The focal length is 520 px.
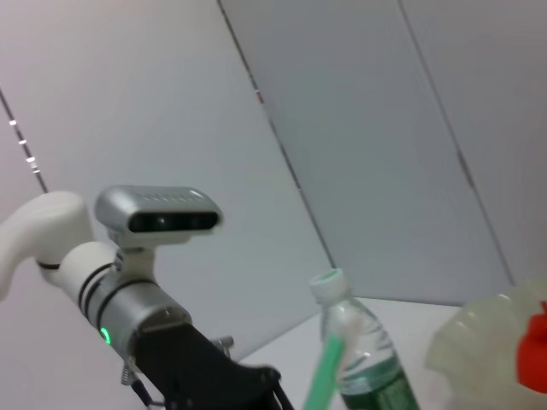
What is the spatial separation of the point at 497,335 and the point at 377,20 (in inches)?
15.30

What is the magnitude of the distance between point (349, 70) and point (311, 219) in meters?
0.337

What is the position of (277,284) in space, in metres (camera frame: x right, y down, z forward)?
(-0.003, 0.145, 0.949)

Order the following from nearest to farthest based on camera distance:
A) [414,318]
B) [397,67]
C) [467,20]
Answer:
[467,20], [397,67], [414,318]

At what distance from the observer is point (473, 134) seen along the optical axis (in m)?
0.586

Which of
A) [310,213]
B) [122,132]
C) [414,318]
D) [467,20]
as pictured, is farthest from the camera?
[310,213]

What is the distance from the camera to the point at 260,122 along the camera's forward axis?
0.947 metres

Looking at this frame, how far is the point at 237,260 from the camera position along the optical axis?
0.923m

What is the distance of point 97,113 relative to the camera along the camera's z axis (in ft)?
2.781

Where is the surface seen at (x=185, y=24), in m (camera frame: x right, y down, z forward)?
(-0.163, -0.316, 0.904)

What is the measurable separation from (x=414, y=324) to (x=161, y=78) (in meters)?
0.569

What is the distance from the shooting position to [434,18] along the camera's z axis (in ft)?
1.855

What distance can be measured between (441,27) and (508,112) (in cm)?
11.7

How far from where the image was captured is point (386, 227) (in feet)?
2.612

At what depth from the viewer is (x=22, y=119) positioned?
0.810 m

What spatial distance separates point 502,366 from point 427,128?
0.934ft

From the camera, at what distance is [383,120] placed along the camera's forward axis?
0.700 meters

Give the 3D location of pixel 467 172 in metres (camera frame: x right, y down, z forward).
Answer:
(0.224, -0.040, 0.617)

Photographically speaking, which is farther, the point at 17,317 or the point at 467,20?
the point at 17,317

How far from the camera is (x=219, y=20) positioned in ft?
3.041

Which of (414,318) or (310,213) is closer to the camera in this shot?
(414,318)

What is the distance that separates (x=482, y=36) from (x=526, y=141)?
0.116 metres

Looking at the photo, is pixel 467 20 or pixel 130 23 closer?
pixel 467 20
